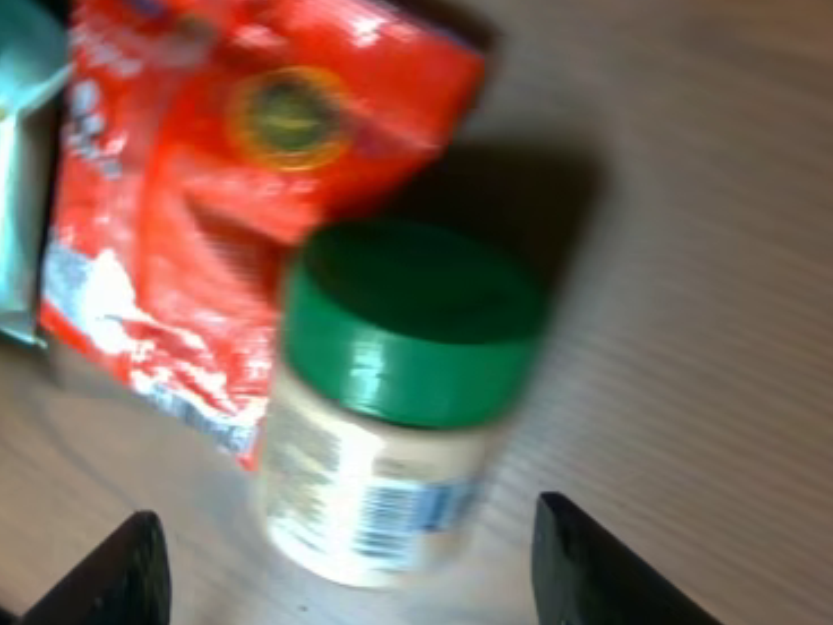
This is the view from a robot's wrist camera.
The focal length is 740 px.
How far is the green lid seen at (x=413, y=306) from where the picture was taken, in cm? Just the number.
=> 18
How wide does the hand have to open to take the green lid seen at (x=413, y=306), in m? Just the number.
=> 0.06
